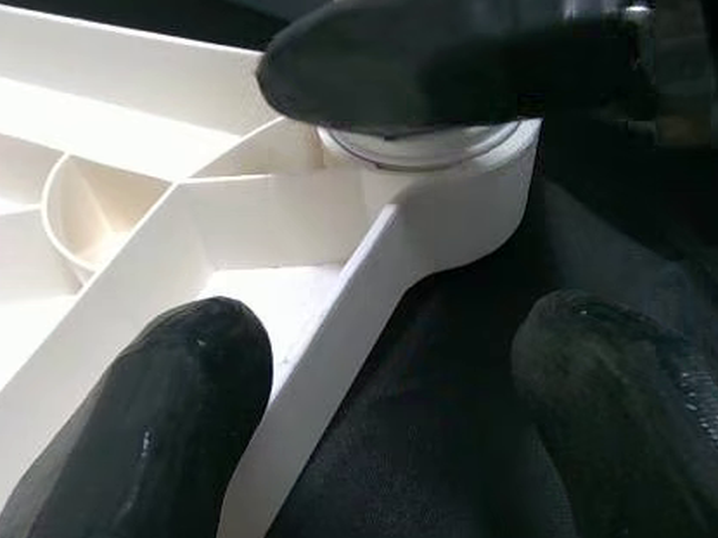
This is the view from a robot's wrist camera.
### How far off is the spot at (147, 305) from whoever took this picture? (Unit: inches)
Approximately 6 inches.

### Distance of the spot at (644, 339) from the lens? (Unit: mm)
About 75 millimetres from the camera.

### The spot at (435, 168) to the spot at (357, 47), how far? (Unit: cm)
Approximately 4 centimetres.

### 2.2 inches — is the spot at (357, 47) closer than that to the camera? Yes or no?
No

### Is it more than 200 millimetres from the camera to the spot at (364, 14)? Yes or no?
No

